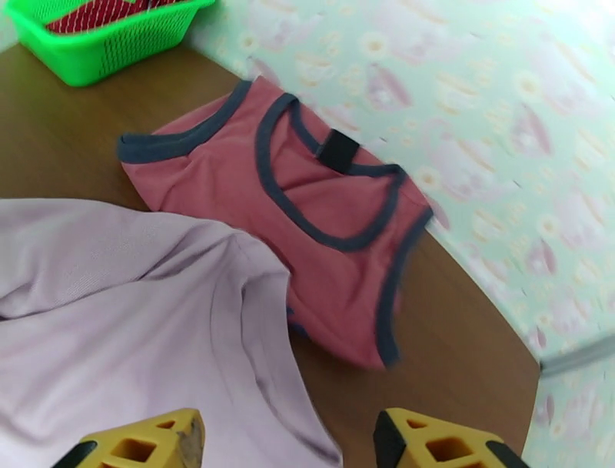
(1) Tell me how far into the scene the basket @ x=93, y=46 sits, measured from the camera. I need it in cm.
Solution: 23.3 centimeters
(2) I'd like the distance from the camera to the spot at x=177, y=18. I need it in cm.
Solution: 30.3 centimeters
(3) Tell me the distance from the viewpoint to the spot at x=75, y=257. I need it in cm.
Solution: 22.0 centimeters
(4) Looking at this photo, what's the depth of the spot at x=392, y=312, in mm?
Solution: 280 millimeters
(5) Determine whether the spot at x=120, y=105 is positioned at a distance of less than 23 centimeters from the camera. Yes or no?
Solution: no
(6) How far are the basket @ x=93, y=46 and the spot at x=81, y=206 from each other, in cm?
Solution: 18.7 centimeters
